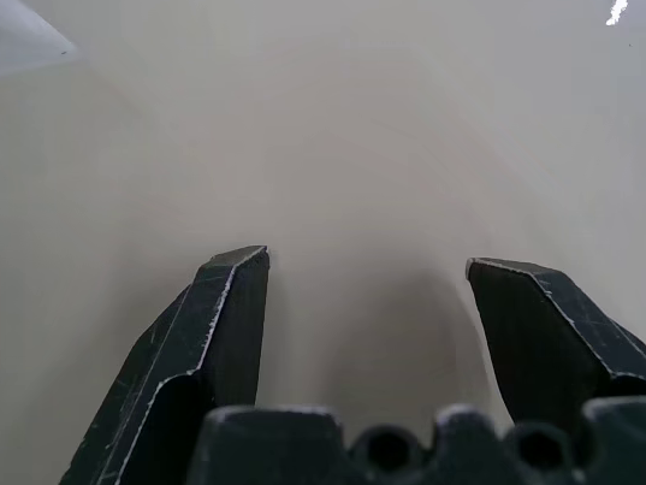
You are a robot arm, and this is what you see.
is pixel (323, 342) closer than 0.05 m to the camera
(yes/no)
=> no
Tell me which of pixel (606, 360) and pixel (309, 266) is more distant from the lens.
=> pixel (309, 266)
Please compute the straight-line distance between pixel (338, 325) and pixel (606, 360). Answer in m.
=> around 0.055 m
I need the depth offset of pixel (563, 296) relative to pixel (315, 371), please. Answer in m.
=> around -0.026 m
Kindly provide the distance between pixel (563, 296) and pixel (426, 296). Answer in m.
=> around 0.041 m
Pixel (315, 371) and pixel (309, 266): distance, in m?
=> around 0.025 m
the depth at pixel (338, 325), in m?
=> around 0.104 m
